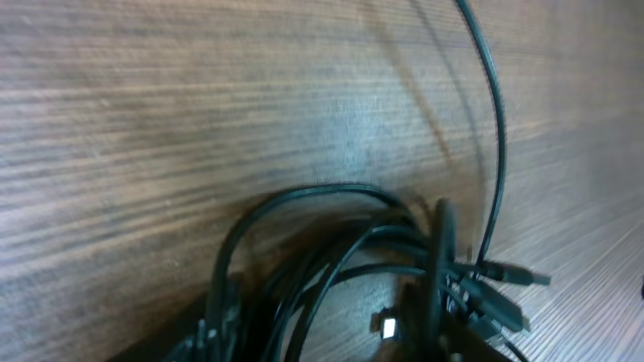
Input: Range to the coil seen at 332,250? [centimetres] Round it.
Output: It's roughly 11 cm from the lens.
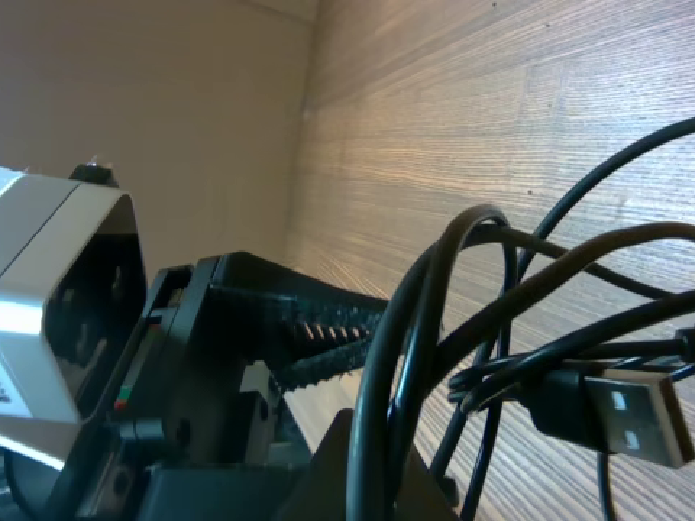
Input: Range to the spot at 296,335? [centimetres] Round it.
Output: It's roughly 17 cm from the lens.
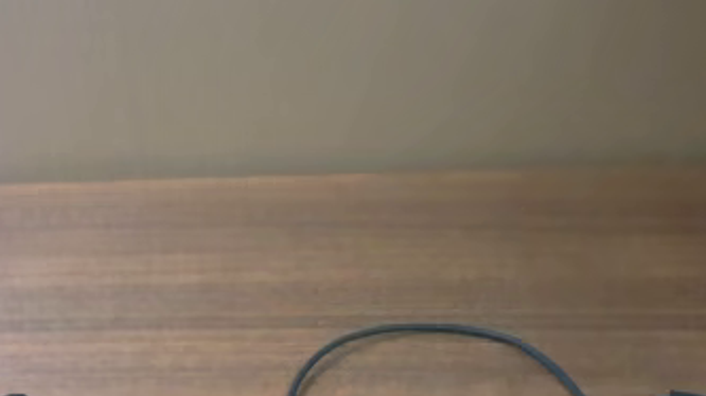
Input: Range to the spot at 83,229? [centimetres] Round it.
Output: It's roughly 57 cm from the lens.
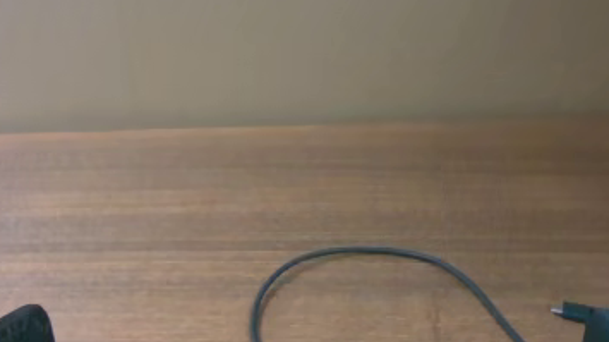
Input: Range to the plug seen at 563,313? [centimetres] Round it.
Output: It's roughly 36 cm from the lens.
